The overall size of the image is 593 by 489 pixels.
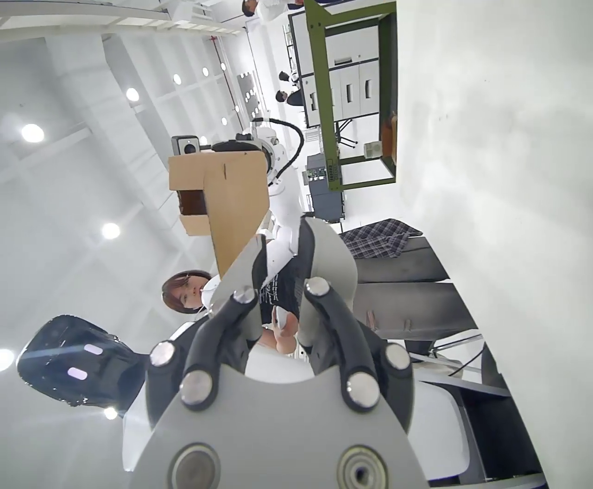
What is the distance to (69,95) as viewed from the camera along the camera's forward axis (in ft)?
11.067

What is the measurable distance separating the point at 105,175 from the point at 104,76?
193.5 cm

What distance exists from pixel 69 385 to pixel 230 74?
25.090ft

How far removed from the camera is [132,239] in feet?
13.413

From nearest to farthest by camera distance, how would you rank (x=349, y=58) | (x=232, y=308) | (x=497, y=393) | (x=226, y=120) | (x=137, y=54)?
1. (x=232, y=308)
2. (x=497, y=393)
3. (x=349, y=58)
4. (x=137, y=54)
5. (x=226, y=120)

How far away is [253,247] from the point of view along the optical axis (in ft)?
0.361

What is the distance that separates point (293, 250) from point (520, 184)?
50.6 cm

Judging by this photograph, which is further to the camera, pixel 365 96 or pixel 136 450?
pixel 365 96

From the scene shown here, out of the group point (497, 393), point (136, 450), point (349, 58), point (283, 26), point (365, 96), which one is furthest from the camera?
point (283, 26)

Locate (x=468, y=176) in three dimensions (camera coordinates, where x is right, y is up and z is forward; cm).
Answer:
(24.5, 7.6, 28.3)

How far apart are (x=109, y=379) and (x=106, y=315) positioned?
4.227 metres

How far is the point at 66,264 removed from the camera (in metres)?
3.187

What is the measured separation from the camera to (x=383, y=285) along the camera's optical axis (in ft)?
2.347

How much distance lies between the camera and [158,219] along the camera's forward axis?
448.6 cm

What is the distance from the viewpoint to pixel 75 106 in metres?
3.451

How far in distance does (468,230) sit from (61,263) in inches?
183.84

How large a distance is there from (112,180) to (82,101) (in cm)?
141.2

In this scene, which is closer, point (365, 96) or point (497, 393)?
point (497, 393)

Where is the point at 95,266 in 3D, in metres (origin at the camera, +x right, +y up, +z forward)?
(-3.182, -0.576, 3.510)

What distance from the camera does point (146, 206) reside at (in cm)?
437.0

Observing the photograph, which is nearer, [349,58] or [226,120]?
[349,58]

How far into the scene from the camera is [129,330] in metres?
3.773

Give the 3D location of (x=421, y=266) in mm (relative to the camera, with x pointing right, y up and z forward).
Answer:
(451, -115, 719)
